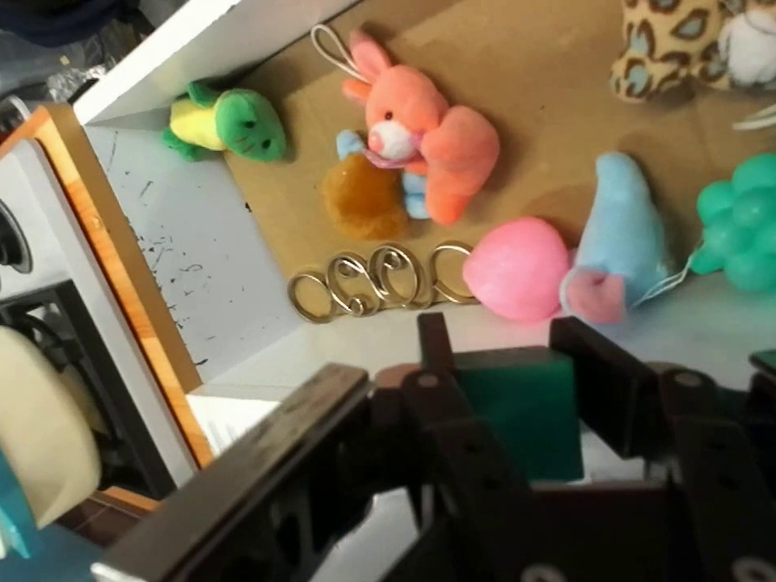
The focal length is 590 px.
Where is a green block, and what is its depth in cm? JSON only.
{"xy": [515, 381], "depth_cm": 13.6}
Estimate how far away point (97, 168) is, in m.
0.296
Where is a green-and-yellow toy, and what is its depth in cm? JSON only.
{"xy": [224, 122], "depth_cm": 28.2}
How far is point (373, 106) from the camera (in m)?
0.238
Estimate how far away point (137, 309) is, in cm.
30.4
